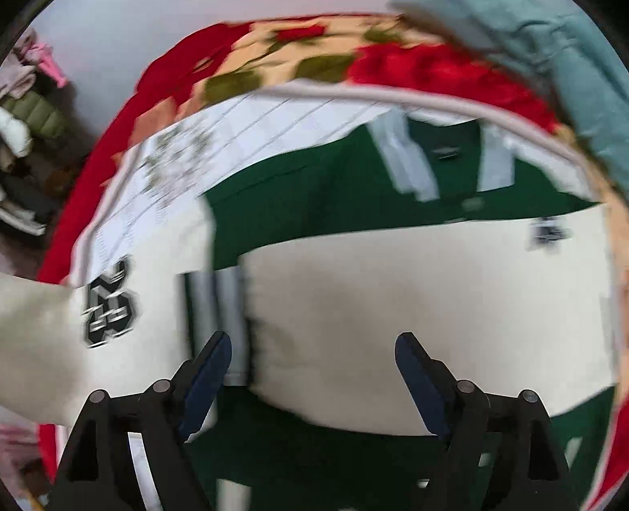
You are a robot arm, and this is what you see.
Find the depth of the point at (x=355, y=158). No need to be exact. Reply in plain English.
Roughly 197 millimeters from the viewpoint.
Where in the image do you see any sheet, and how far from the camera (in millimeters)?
(x=242, y=128), 227 millimeters
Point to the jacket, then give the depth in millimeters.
(x=395, y=309), 153 millimeters
